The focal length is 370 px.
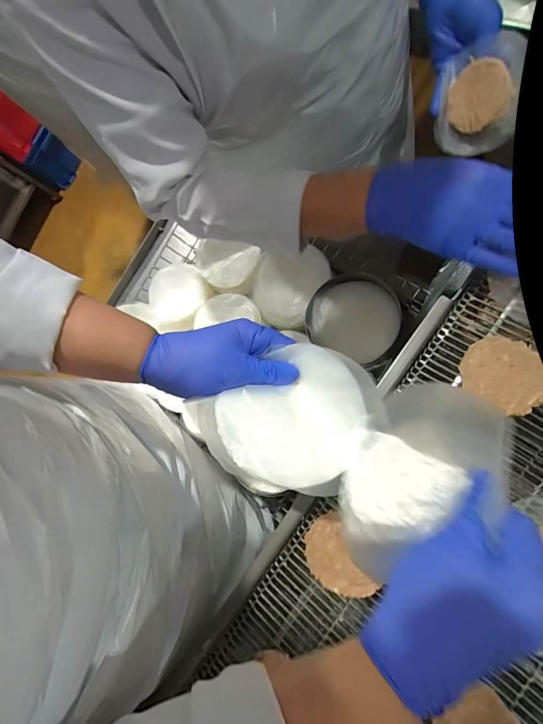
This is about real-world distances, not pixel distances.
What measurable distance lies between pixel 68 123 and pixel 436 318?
119.4 centimetres

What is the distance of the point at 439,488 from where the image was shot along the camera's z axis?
249 mm

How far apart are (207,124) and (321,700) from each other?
533 millimetres

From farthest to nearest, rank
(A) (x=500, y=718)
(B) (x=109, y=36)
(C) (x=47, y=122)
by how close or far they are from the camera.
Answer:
1. (C) (x=47, y=122)
2. (B) (x=109, y=36)
3. (A) (x=500, y=718)

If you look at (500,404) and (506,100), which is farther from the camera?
(506,100)

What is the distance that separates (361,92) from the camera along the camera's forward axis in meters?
0.459

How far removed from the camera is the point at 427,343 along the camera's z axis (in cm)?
36.2

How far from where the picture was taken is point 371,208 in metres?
0.347

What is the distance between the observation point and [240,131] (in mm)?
467

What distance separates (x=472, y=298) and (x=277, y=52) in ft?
0.969

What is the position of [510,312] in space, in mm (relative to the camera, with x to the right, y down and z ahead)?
(223, -46, 346)

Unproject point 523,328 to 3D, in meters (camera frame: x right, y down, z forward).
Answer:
(0.231, -0.031, 0.340)

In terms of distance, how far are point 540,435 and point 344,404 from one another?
0.170 m

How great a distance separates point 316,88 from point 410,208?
20.8cm

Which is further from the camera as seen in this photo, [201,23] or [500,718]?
[201,23]

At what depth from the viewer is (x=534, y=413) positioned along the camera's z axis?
317 mm

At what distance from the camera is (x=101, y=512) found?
0.273 meters

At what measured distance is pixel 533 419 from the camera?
31.6 cm

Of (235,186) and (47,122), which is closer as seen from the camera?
(235,186)

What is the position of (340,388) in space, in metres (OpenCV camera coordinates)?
(0.056, 0.022, 0.303)

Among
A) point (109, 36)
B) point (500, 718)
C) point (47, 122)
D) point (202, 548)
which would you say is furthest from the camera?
point (47, 122)

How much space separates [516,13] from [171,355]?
0.697 meters

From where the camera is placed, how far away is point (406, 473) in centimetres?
25.9
